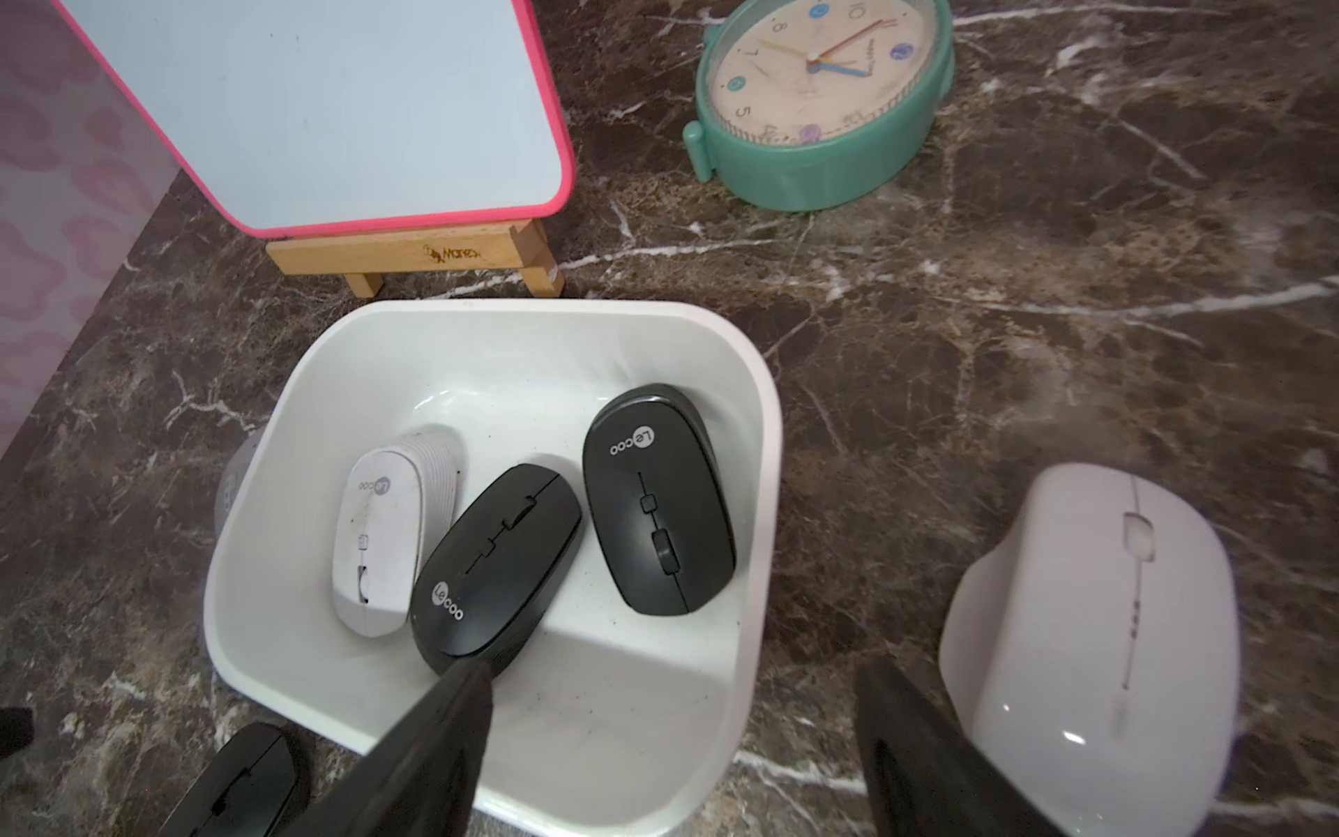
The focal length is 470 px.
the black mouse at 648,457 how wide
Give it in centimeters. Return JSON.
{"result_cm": 5.7}

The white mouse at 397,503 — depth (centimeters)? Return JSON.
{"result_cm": 23.6}

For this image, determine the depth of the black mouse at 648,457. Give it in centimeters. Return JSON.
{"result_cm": 20.0}

